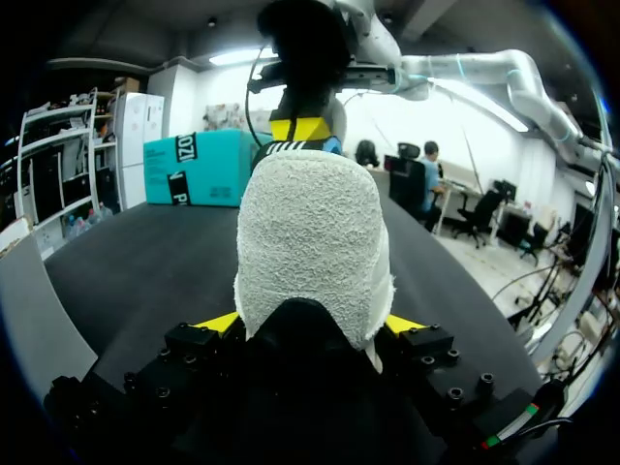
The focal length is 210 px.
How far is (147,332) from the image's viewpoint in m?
0.10

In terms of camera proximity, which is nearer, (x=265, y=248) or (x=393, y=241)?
(x=265, y=248)

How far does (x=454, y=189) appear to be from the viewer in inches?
92.20

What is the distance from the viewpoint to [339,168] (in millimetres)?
76

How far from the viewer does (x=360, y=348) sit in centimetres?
8.5

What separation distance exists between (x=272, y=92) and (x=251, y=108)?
43.5 cm

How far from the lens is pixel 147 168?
0.36 metres

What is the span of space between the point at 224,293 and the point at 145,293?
3.25 inches

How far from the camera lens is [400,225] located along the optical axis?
38.7 cm

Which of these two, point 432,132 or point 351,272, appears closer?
point 351,272

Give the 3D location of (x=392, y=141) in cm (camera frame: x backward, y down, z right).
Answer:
(-279.5, -152.3, 127.9)

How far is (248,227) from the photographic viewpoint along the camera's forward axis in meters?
0.08

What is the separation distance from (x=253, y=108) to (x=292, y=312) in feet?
11.47

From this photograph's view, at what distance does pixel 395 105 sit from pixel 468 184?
1942mm

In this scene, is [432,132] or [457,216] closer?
[432,132]

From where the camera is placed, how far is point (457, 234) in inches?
106.30

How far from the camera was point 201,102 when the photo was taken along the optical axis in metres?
2.68

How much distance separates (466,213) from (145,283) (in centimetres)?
352.4

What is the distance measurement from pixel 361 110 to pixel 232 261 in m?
3.26

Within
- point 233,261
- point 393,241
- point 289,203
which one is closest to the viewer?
point 289,203

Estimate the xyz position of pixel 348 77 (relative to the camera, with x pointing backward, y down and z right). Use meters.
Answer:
(-0.138, -0.142, 0.032)

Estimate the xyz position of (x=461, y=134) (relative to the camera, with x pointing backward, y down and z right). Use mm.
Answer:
(-2527, -1832, 2631)

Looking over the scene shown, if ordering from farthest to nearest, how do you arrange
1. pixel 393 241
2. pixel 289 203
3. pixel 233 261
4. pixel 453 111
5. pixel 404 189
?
pixel 453 111 > pixel 404 189 > pixel 393 241 > pixel 233 261 > pixel 289 203
